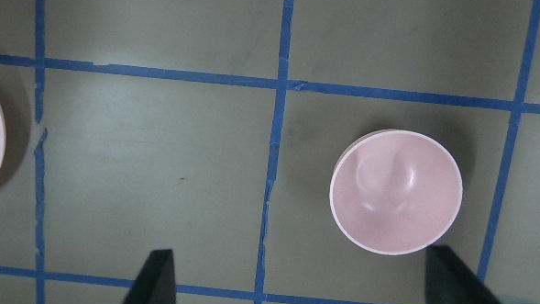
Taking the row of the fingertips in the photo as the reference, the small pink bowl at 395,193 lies above it.
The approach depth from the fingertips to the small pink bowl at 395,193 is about 11.0 in.
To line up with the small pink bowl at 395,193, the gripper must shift right.
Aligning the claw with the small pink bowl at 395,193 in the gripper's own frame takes 4.7 in to the right and 2.5 in down.
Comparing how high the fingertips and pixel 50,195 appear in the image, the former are lower.
